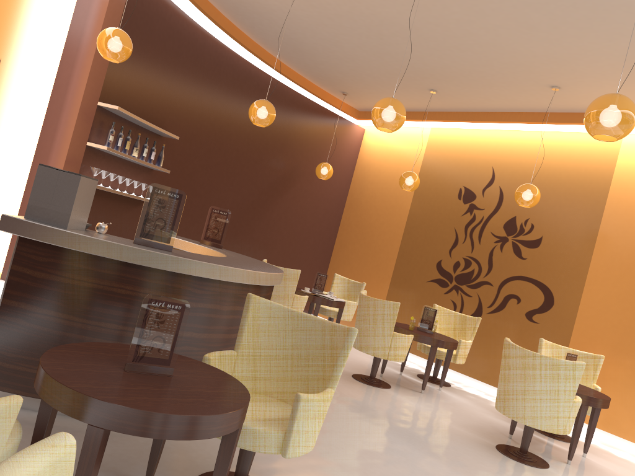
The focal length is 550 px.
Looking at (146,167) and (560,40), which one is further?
(146,167)

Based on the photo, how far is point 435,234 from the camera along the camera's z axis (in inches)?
355

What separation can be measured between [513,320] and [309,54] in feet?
15.7

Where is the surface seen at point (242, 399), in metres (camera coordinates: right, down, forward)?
(-0.32, 0.69, 2.33)

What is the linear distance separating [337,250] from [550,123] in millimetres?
4441

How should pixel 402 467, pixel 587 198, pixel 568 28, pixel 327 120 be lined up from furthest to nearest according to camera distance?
pixel 327 120 → pixel 587 198 → pixel 568 28 → pixel 402 467

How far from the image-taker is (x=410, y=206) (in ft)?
31.1

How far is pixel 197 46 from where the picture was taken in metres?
7.30

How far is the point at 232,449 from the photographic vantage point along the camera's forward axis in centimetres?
226

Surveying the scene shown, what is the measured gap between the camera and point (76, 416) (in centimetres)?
193

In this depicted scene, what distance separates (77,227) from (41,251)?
0.28m

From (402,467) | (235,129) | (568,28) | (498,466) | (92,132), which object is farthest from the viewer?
(235,129)

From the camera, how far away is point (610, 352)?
6882mm

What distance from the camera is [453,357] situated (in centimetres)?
737

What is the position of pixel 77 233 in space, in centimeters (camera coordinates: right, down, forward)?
(-140, -3, 322)

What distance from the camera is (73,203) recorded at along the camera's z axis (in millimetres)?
3306

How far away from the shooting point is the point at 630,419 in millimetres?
6591

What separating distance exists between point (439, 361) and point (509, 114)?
3690mm

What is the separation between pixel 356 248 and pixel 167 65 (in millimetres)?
4799

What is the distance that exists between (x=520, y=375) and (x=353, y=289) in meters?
4.55

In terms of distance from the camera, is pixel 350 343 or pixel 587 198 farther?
pixel 587 198

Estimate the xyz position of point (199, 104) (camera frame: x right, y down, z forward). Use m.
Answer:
(-1.63, -1.84, 7.58)

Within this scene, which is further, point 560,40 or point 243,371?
point 560,40
